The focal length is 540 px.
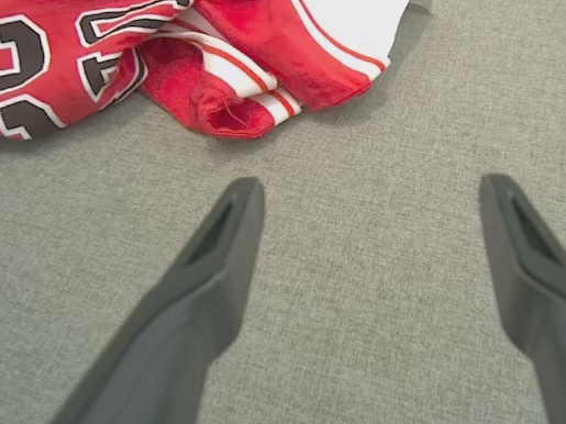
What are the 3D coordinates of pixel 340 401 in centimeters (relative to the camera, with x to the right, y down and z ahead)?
(2.1, 6.8, 20.3)

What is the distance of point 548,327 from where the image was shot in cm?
7.5

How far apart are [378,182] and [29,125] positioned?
0.559 ft

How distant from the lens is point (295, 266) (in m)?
0.232

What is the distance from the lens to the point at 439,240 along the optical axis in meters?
0.230

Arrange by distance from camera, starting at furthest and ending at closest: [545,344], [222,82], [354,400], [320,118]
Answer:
[320,118] → [222,82] → [354,400] → [545,344]

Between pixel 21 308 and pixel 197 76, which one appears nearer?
pixel 21 308

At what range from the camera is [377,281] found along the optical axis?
0.224m

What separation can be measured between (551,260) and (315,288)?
0.485ft

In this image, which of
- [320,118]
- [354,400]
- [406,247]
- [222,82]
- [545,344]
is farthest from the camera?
[320,118]

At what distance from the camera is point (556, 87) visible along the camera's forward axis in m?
0.277

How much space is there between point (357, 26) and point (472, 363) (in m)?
0.170

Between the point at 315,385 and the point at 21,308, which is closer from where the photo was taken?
the point at 315,385

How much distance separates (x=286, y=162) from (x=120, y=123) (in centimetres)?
9.3

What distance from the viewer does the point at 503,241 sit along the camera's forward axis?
0.290ft

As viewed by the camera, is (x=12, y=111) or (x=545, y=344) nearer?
(x=545, y=344)

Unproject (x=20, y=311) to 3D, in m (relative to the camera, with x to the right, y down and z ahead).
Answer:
(-0.107, 0.040, 0.242)

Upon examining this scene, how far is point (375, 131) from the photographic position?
270 mm

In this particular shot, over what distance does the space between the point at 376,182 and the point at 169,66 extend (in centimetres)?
12.8

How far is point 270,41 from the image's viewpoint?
25.4 cm

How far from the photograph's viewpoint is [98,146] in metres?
0.284

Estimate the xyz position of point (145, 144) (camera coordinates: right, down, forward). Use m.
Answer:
(-0.069, -0.034, 0.281)

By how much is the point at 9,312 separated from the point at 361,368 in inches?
5.75
